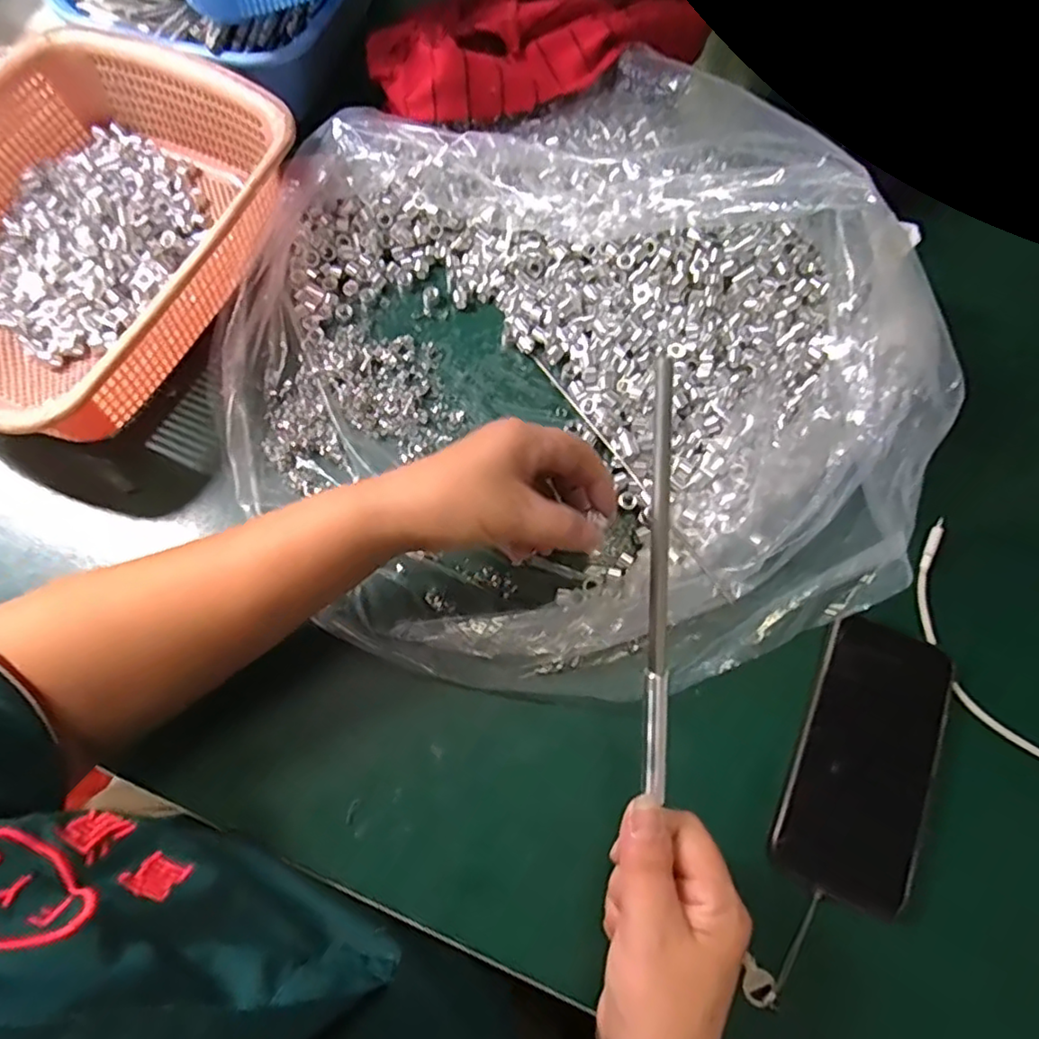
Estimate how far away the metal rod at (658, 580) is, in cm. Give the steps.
Edge pixels: (664, 356), (655, 801)
Real size parallel to the image plane: about 20.4 cm
Apparent size = sqrt((664 - 655)^2 + (801 - 356)^2) = 445 px
Focal length: about 630 px
Depth = focal length * real size / apparent size = 630 * 20.4 / 445 = 28.9 cm
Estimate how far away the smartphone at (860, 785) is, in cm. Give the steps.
Edge pixels: (906, 634), (827, 895)
Real size parallel to the image plane: about 16.3 cm
Apparent size = sqrt((906 - 827)^2 + (895 - 634)^2) = 273 px
Depth = focal length * real size / apparent size = 630 * 16.3 / 273 = 37.6 cm
